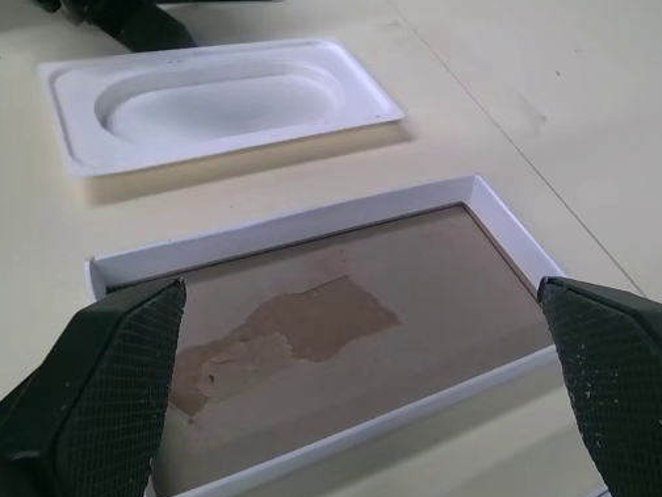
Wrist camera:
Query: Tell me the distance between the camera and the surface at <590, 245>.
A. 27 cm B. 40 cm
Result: A. 27 cm
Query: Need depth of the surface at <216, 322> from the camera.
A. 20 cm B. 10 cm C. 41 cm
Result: A. 20 cm
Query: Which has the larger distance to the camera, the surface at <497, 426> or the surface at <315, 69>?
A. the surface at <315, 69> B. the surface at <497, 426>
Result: A. the surface at <315, 69>
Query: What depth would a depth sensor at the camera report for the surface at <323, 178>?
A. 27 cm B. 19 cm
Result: A. 27 cm
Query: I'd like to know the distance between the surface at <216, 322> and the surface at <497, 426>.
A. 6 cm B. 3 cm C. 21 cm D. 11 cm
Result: D. 11 cm
